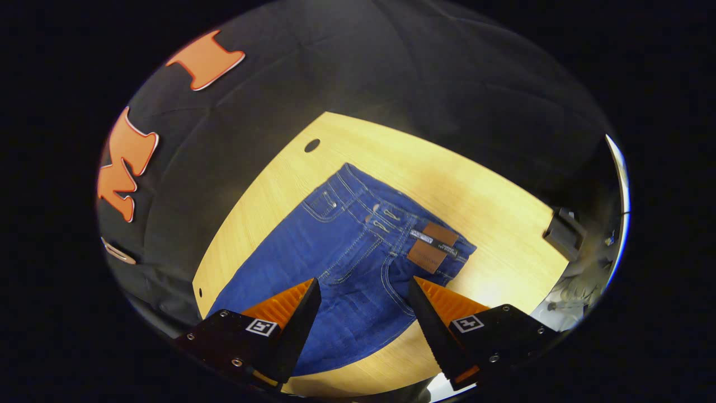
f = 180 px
Compute the depth of the point at (362, 104) in camera coordinates. In millimeters, please. Digits only. -> 555
What is the distance between the camera and the point at (441, 88) in millimeters? Digits only. -> 423
Can you see whether the point at (217, 261) or the point at (364, 315) is farther from the camera? -> point at (217, 261)
